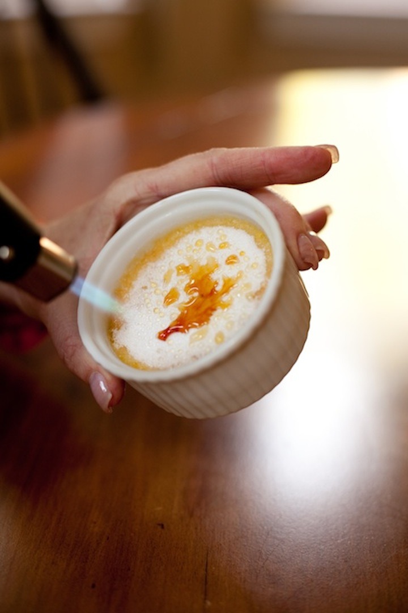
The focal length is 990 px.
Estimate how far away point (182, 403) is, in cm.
37.6
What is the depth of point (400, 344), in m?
0.454
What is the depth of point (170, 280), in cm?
40.6
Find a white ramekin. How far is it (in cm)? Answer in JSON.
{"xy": [237, 353], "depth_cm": 35.9}
